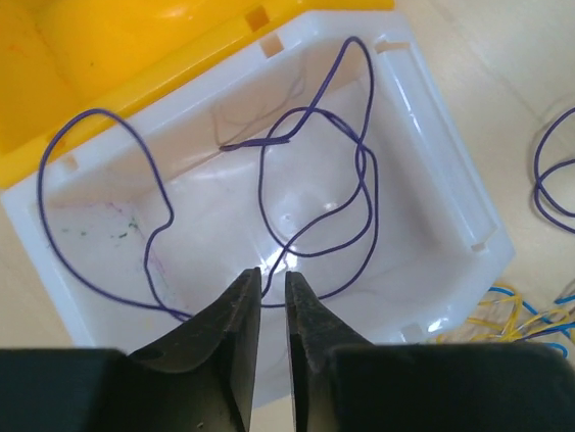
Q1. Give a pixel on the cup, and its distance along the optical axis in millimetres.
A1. Not in view.

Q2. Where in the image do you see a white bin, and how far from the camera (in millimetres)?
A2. column 448, row 187, 168 mm

